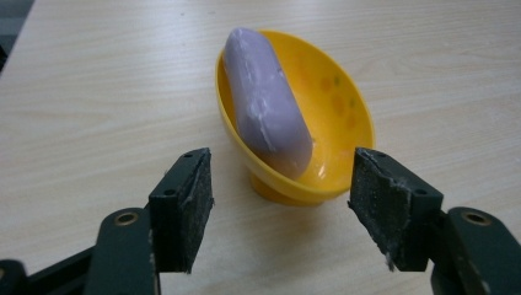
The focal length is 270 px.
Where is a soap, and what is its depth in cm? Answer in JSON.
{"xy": [272, 128], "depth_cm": 11.4}
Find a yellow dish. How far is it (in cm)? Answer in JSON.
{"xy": [329, 101], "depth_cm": 16.6}
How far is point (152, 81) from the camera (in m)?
0.225
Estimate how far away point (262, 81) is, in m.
0.127
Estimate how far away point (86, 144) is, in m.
0.179
